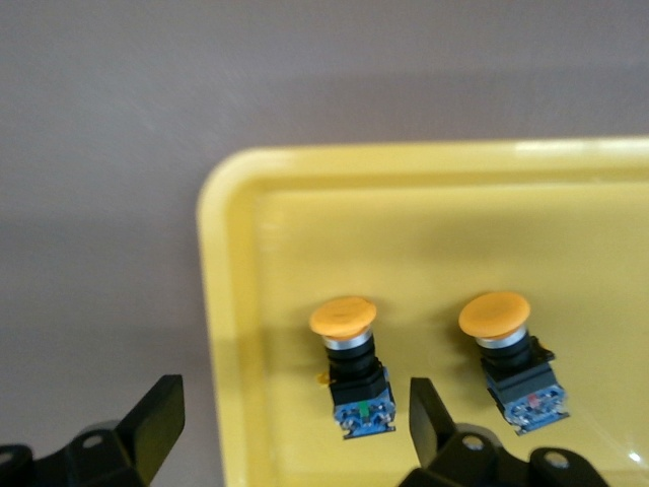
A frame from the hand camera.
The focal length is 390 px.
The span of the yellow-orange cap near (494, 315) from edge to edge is 3.7 centimetres.
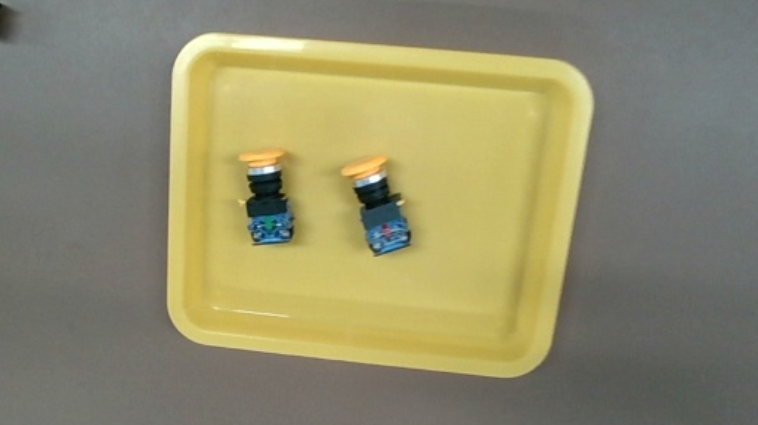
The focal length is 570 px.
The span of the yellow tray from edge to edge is 33.8 centimetres.
